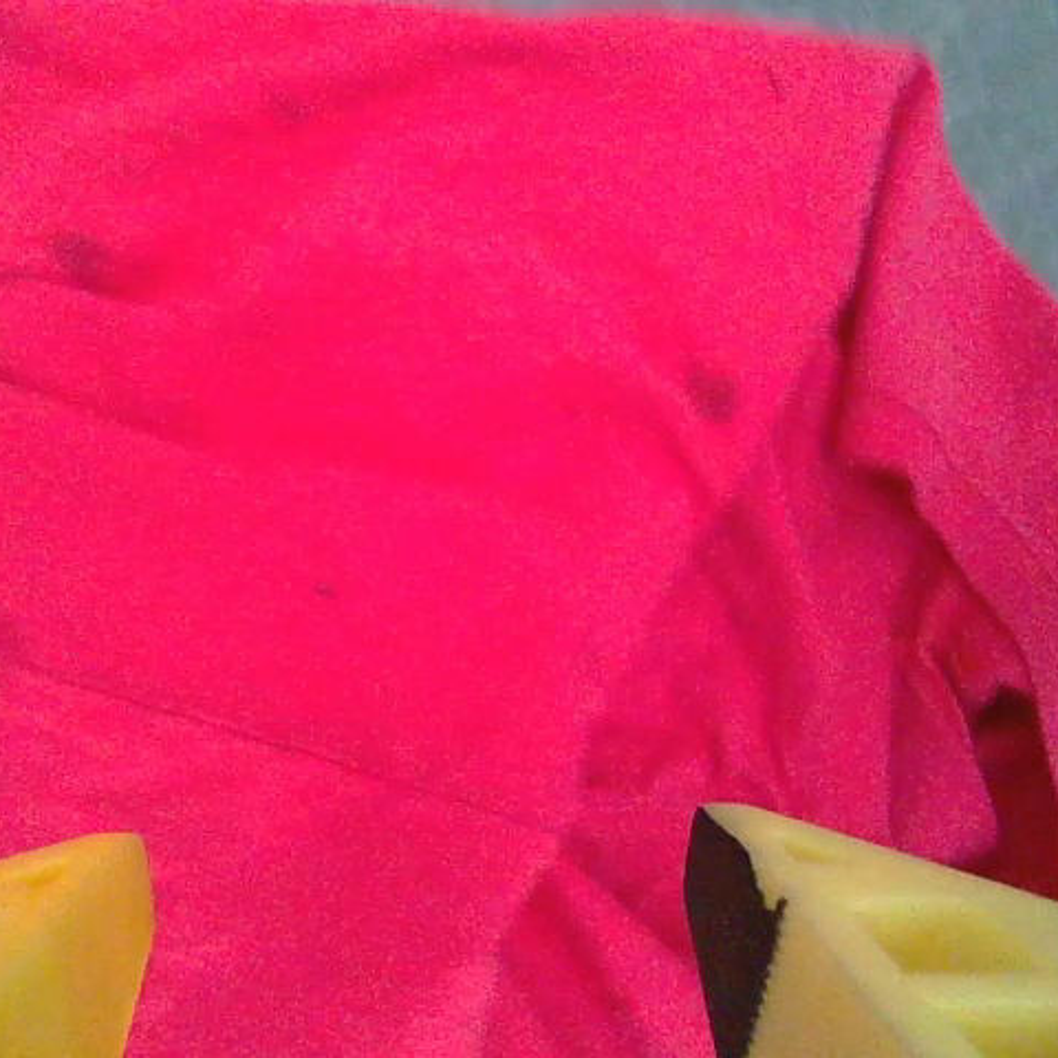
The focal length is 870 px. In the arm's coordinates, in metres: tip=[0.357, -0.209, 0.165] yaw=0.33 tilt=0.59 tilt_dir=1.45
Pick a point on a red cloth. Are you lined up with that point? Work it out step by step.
Red cloth: at (373, 457)
Where the gripper would land: (275, 705)
Error right in the image ≈ 0.025 m
Error up in the image ≈ 0.064 m
Image right, in the arm's axes = (cos(yaw), sin(yaw)) = (cos(0.33), sin(0.33)) = (0.946, 0.324)
Image up, in the arm's axes = (-sin(yaw), cos(yaw)) = (-0.324, 0.946)
Move = error right * image right + error up * image up = 0.025 * (0.946, 0.324) + 0.064 * (-0.324, 0.946) = (0.003, 0.069) m
Goal = tip + move = (0.357, -0.209) + (0.003, 0.069) = (0.360, -0.140) m
Distance to move = sqrt(0.003^2 + 0.069^2) = 0.069 m
Lined up (within 0.02 m)? 0.069 >= 0.02, so no
